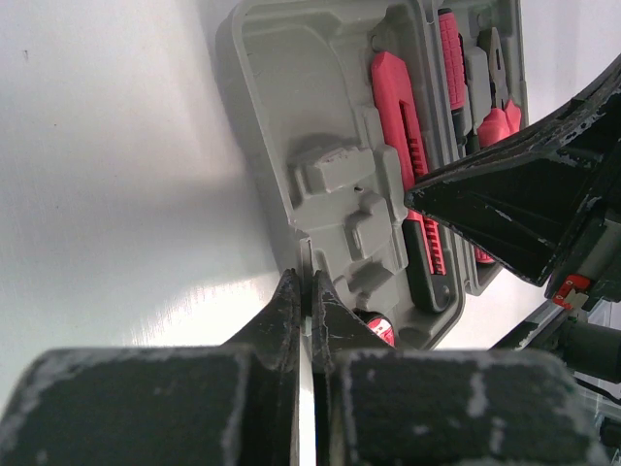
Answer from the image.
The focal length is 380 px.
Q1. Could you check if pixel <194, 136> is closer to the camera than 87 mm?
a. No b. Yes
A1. a

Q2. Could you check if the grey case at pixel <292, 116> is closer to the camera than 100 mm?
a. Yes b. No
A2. b

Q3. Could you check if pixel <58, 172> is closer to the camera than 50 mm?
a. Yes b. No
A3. b

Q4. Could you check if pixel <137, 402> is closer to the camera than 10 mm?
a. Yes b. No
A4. b

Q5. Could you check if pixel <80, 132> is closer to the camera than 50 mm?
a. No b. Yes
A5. a

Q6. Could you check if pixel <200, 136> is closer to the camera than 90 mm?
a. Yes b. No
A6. b

